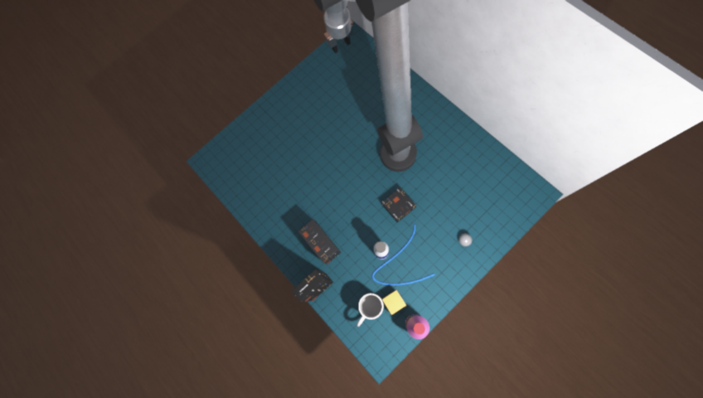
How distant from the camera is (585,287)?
183.6 cm

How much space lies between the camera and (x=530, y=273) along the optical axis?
1.878m

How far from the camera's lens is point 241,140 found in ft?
4.367

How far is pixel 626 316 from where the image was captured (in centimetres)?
178.5

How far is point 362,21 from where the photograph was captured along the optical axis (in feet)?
4.468

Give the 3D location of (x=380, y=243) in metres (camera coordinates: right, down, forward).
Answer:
(0.082, 0.128, 1.052)

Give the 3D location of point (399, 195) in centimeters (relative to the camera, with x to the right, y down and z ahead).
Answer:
(15.9, -1.2, 119.4)

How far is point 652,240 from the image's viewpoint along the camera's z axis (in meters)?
1.862

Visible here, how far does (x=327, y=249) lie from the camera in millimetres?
1113

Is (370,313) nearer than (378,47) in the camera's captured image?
No

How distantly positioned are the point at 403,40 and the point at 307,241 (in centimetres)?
64.3

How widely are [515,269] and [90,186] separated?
8.252 feet

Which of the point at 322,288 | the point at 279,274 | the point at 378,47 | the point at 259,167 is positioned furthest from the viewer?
the point at 279,274

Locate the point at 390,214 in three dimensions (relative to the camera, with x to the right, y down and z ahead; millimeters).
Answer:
(127, 51, 1204)

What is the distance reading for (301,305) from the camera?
1.946 meters

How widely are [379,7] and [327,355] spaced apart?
1690 mm

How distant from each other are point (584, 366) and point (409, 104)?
1.641 metres

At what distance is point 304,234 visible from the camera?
44.57 inches

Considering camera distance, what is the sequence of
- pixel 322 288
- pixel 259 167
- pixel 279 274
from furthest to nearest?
pixel 279 274 → pixel 259 167 → pixel 322 288

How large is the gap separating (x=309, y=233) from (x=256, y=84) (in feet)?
5.011

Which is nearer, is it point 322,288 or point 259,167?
point 322,288

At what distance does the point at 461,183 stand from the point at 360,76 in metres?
0.539
